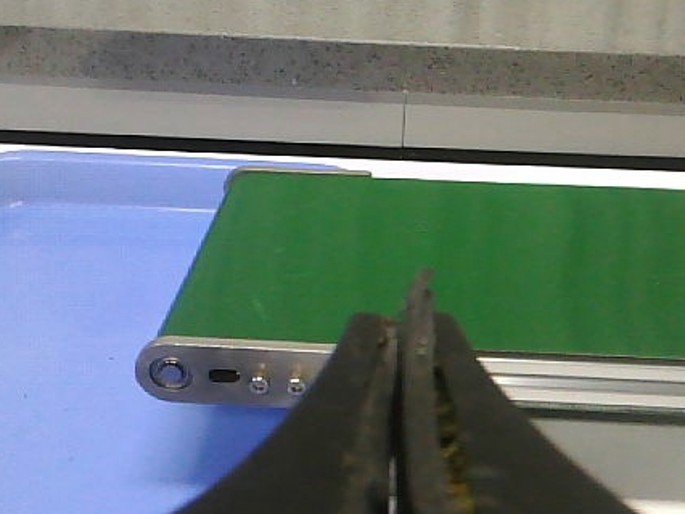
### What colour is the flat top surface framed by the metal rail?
The flat top surface is green.

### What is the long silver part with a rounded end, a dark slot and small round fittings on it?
It looks like a metal side rail along the edge of a flat platform, possibly a conveyor.

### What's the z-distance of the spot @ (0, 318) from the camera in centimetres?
43.0 cm.

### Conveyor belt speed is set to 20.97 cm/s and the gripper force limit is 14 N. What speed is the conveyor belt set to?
The conveyor belt speed is set to 20.97 cm/s.

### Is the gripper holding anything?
No, the gripper doesn't appear to be holding anything.

